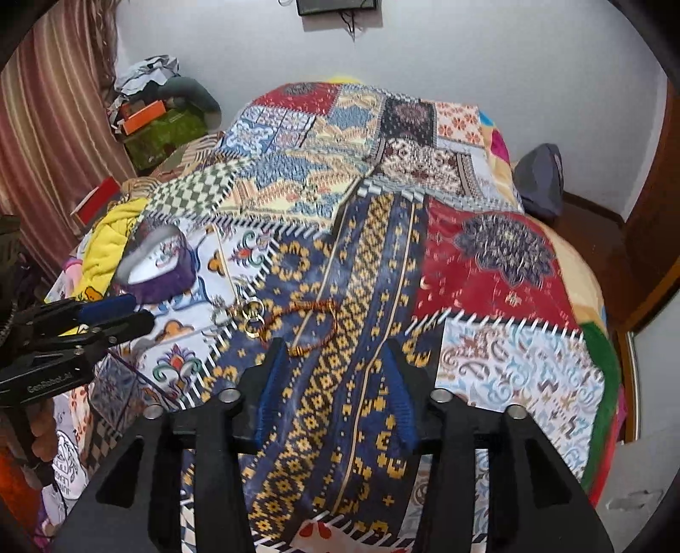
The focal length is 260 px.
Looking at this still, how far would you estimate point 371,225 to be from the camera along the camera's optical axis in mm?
262

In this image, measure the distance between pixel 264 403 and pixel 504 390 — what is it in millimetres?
132

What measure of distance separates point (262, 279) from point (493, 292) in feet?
0.70

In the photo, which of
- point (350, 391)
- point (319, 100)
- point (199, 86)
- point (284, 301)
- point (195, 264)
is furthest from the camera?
point (199, 86)

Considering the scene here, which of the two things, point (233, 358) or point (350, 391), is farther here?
point (233, 358)

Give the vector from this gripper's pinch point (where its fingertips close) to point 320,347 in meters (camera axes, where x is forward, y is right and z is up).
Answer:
(0.077, -0.010, -0.017)

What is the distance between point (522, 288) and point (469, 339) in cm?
8.2

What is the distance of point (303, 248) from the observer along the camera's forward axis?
0.26 meters

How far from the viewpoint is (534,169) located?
3.188 feet

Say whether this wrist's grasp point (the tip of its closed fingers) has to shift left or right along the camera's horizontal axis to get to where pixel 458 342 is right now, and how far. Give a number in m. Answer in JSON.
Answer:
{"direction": "right", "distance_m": 0.081}

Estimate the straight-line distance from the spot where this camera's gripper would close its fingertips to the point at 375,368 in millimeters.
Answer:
60

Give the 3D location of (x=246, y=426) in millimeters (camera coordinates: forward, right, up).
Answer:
(64, -24, -41)

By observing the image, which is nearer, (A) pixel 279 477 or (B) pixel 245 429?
(B) pixel 245 429

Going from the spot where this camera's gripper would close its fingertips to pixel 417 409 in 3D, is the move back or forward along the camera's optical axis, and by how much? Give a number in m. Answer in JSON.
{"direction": "back", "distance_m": 0.059}

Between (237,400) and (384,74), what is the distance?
150.8cm

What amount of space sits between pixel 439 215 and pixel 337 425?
0.733 feet

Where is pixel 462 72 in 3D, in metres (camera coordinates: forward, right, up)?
(0.883, 0.662, 1.050)

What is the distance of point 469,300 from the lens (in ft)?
0.58

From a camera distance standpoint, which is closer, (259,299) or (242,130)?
(259,299)

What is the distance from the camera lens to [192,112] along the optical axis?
1296 millimetres

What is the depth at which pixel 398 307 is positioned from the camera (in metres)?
0.22

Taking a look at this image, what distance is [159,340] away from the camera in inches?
8.28

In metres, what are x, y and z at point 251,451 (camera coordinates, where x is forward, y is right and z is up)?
(0.060, -0.022, -0.047)

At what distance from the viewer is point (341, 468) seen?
0.14 m

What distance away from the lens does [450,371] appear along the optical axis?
0.14m

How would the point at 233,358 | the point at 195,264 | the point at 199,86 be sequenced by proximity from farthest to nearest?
1. the point at 199,86
2. the point at 195,264
3. the point at 233,358

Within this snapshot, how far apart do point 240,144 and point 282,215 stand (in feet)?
1.33
